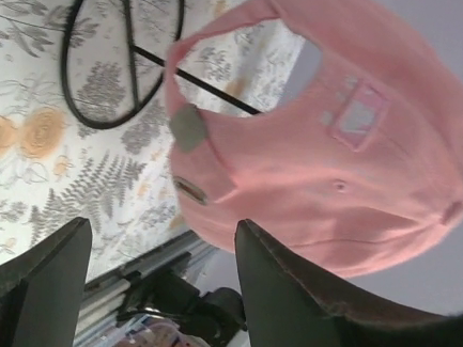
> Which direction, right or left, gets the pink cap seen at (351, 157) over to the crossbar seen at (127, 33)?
Left.
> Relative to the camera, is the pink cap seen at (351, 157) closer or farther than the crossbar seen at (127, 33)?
Closer.
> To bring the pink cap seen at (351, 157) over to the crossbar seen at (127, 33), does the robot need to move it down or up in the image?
Up.
